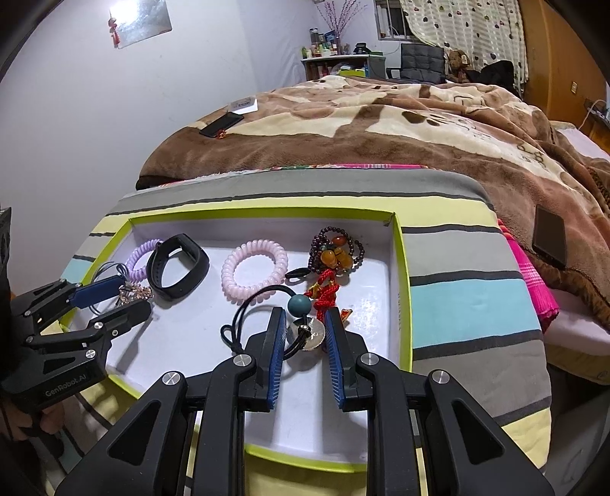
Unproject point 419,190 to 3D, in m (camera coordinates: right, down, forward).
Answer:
(0.118, -0.067, 0.211)

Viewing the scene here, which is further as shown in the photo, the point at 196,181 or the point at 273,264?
the point at 196,181

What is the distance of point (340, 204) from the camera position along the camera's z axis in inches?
8.45

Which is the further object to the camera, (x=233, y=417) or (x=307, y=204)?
(x=307, y=204)

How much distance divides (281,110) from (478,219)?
0.755 meters

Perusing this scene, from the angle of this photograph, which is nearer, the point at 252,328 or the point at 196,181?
the point at 252,328

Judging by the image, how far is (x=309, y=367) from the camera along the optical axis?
119mm

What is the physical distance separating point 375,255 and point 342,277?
30 millimetres

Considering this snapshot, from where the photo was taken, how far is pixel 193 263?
18.9 cm

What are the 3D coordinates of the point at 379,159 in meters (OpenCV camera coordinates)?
(0.151, -0.190, 0.419)

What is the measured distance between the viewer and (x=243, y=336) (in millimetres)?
138

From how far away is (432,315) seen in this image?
4.92 inches

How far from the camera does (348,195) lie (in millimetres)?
221

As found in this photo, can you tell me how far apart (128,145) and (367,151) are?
1.396m

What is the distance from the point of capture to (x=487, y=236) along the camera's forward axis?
156 millimetres

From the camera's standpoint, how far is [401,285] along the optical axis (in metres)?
0.118

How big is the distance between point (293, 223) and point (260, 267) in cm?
4.1
